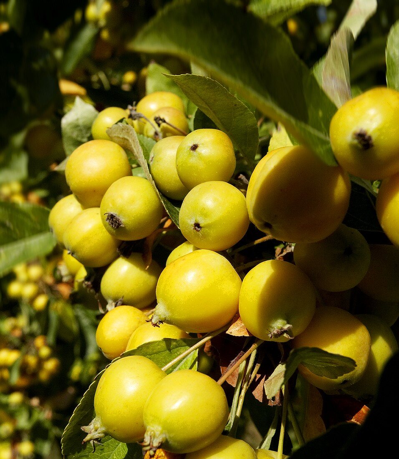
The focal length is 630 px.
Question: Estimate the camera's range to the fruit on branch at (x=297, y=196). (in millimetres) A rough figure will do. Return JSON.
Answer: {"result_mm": 167}

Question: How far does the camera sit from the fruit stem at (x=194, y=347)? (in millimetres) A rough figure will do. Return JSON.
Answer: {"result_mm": 204}

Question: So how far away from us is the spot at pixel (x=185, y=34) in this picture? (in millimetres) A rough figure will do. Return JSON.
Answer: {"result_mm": 150}

